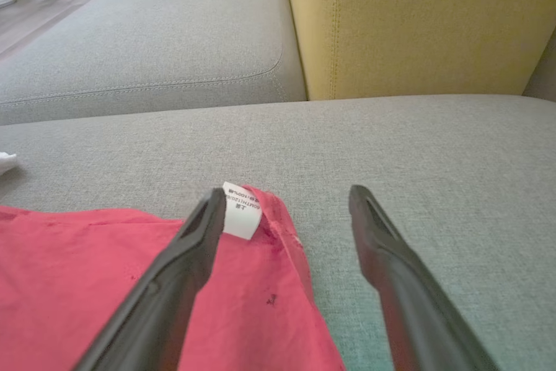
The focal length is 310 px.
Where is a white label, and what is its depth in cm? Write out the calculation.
Position in the image: (240, 210)
Edges: (241, 187), (243, 239)
Apparent size = √((243 − 241)² + (239 − 187)²) = 52 px
Actual size ≈ 2.9 cm
Depth = focal length × actual size / apparent size = 310 × 2.9 / 52 = 17.3 cm
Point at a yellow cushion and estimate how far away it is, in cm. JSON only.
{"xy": [432, 4], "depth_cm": 33.1}
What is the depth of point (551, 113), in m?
0.291
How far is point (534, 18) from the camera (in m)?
0.347
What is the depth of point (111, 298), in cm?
15.1
